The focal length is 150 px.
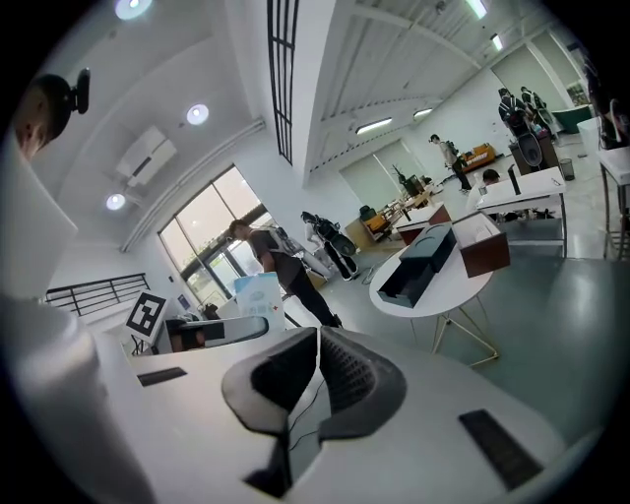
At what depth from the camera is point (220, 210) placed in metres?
4.255

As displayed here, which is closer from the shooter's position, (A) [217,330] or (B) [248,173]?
(A) [217,330]

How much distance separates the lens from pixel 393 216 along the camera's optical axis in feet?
15.304

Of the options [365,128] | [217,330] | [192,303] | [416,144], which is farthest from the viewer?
[416,144]

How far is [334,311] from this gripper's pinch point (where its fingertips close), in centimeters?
230.1

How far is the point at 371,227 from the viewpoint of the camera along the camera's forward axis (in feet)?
14.122

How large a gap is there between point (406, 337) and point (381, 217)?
3933 millimetres

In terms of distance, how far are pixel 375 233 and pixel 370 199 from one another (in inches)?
49.93

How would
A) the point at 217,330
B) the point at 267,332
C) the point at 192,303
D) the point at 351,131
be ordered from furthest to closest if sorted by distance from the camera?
1. the point at 192,303
2. the point at 351,131
3. the point at 267,332
4. the point at 217,330

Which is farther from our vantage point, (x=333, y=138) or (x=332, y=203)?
(x=332, y=203)

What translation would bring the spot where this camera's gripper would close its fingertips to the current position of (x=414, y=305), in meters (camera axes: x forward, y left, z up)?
(0.287, -0.298, -0.095)

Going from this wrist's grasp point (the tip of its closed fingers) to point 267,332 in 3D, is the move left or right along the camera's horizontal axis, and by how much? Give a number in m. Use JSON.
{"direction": "left", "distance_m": 0.060}

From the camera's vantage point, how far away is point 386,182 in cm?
488.8

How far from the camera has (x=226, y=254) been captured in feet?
14.353

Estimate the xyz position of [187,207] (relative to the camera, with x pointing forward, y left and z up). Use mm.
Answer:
(4049, 4523, 1717)

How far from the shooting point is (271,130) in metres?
3.658

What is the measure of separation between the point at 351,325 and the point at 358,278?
1167 millimetres

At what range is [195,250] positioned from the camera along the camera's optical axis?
4.141 meters

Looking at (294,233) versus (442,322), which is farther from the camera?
(294,233)

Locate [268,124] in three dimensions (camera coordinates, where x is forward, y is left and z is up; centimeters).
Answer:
(355.7, 153.2, 405.2)

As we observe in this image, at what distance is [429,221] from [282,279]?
1.723 meters

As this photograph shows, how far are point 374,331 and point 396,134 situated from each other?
721.0 centimetres

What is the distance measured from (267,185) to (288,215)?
1173 mm

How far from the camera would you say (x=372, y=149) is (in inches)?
183.07

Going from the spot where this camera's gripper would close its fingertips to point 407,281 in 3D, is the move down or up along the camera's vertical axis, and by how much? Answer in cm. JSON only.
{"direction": "down", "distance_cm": 4.5}

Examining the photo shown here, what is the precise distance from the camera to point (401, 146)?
16.048ft

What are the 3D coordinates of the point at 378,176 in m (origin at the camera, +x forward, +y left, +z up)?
(4.826, -2.183, 2.911)
